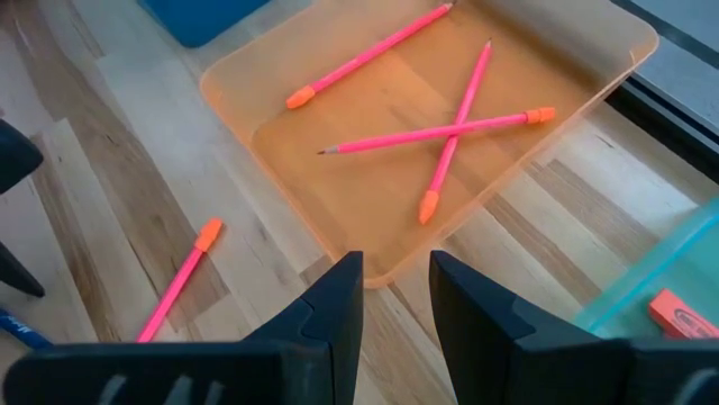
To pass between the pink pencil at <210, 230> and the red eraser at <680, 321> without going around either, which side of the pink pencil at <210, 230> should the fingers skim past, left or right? right
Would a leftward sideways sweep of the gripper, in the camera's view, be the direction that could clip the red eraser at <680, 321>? no
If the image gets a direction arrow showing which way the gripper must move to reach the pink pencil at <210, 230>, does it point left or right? left
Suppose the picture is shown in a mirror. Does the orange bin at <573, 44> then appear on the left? yes
